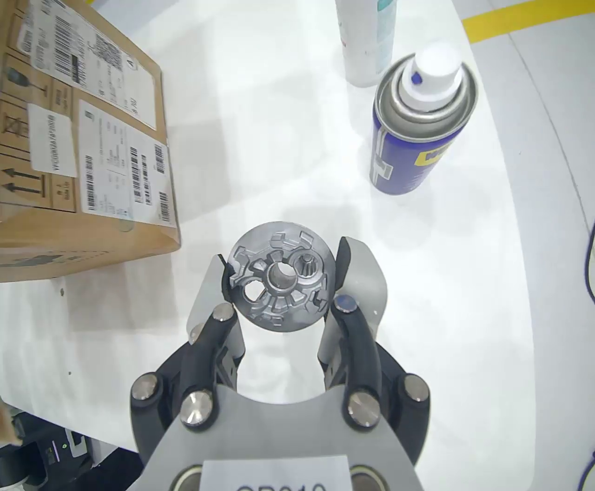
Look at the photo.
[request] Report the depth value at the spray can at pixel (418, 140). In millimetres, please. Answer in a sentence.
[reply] The spray can at pixel (418, 140) is at a depth of 98 mm.
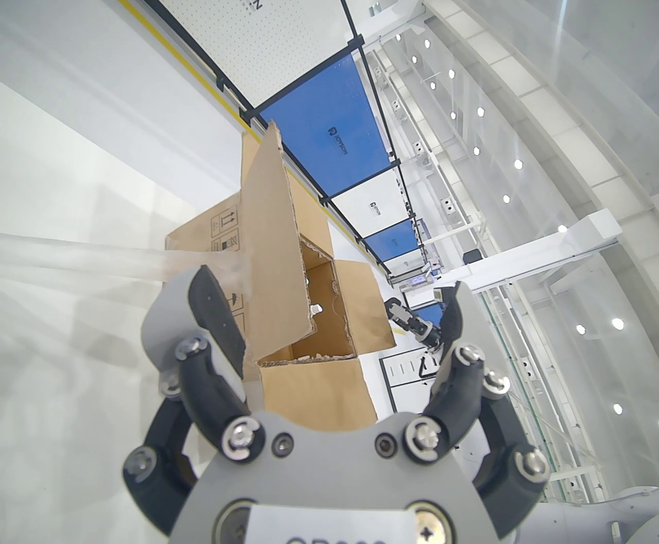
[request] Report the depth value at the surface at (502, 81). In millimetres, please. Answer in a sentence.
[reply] The surface at (502, 81) is at a depth of 4949 mm.
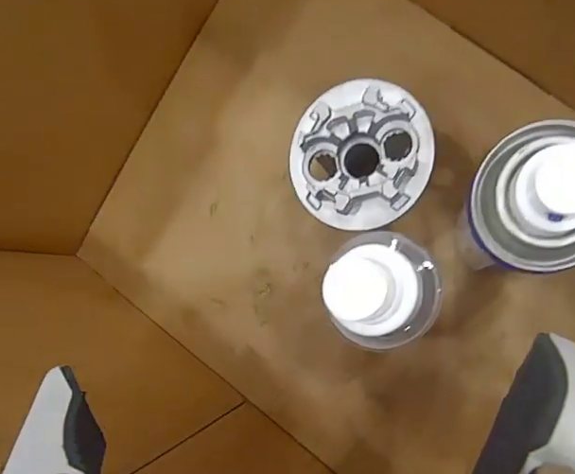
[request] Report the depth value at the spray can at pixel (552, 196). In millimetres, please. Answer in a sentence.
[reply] The spray can at pixel (552, 196) is at a depth of 118 mm.
